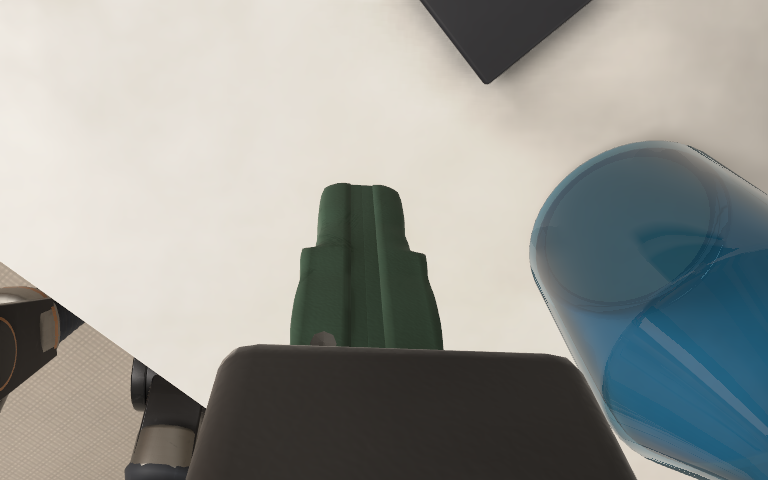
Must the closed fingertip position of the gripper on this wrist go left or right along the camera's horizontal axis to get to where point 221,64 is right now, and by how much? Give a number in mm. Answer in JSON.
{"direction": "left", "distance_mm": 60}

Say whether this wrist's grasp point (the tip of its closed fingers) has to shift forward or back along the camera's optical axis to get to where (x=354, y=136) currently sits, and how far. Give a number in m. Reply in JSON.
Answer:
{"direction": "forward", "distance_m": 0.093}

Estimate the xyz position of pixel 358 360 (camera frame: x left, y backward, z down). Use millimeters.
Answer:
(2, -49, 10)

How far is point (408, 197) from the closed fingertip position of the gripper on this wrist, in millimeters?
110

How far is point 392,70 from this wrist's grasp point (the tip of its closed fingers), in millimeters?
102

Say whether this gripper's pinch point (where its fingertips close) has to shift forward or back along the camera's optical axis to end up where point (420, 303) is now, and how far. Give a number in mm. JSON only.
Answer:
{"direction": "back", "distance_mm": 55}

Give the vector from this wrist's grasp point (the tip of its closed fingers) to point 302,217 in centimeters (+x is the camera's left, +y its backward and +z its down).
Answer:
(3.1, -11.1, -0.2)

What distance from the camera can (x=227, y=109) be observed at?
0.830 feet

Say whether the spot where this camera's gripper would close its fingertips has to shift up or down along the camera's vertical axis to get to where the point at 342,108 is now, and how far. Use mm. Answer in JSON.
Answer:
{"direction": "up", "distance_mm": 48}

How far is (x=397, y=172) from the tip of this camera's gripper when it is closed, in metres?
0.105

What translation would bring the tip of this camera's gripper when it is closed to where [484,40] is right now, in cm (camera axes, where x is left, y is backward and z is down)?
(-4.5, -5.9, -6.8)

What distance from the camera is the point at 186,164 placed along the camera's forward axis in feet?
0.866

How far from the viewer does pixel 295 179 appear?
0.885ft

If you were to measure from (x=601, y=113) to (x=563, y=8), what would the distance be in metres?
0.057

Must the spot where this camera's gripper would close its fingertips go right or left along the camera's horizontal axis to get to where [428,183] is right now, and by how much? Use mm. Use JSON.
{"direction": "right", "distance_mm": 27}

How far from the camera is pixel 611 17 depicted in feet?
0.795

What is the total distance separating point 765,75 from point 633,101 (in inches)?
2.24

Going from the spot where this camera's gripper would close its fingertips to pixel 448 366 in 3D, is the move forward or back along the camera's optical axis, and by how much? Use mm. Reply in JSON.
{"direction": "back", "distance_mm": 119}

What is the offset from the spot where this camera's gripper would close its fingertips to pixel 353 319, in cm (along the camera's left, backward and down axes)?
(-0.1, 6.0, 2.3)

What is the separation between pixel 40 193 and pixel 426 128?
17.5 cm
